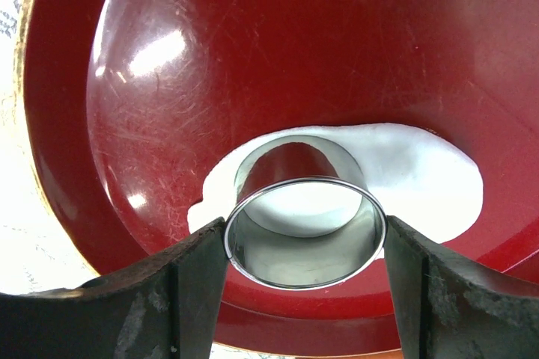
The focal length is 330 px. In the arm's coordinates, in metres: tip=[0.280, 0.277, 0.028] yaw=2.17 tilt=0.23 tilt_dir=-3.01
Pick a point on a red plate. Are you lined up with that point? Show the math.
Red plate: pixel (495, 72)
Spot straight below the gripper: (302, 197)
Gap right in the picture: about 0.086 m
Gap up in the picture: about 0.058 m
Picture right, in the arm's axes = (cos(yaw), sin(yaw)) = (cos(2.17), sin(2.17)) = (-0.564, 0.826)
Picture up, in the arm's axes = (-sin(yaw), cos(yaw)) = (-0.826, -0.564)
Move = gap right * picture right + gap up * picture up = 0.086 * (-0.564, 0.826) + 0.058 * (-0.826, -0.564) = (-0.096, 0.038) m
Target = tip + move = (0.280, 0.277) + (-0.096, 0.038) = (0.184, 0.315) m
Length of the move = sqrt((-0.096)^2 + 0.038^2) = 0.103 m
Lined up (within 0.02 m)? 0.103 >= 0.02, so no
